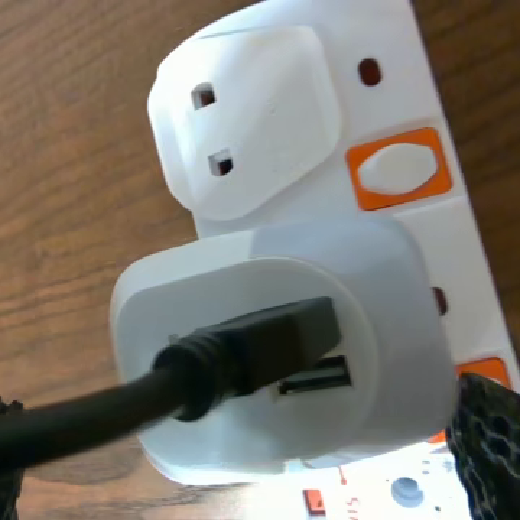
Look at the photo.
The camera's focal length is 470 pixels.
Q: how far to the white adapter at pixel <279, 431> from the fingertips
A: The gap from the gripper tips to the white adapter at pixel <279, 431> is around 0.7 inches.
